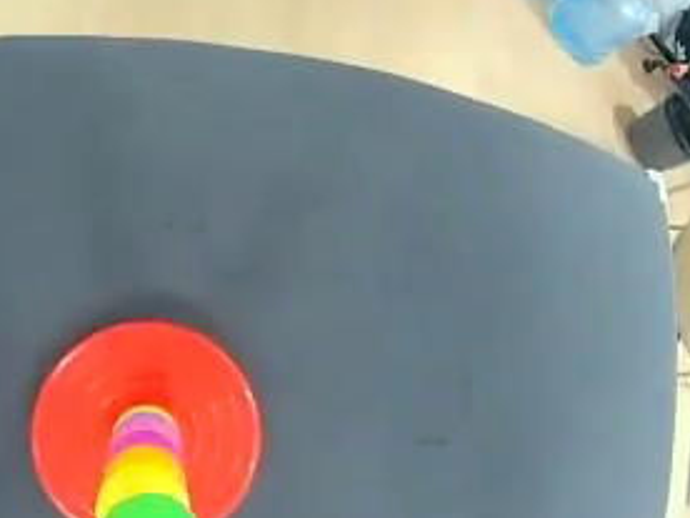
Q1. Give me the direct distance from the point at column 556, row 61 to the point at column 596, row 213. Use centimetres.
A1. Straight line: 132.1 cm.

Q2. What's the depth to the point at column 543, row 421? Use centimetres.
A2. Approximately 49.1 cm.

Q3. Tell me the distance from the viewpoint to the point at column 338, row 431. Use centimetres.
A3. Estimated at 41.1 cm.

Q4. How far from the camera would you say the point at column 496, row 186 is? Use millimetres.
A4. 527 mm, roughly.

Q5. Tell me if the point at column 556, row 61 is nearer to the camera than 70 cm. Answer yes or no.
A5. No.

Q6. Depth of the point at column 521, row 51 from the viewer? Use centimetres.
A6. About 159.5 cm from the camera.

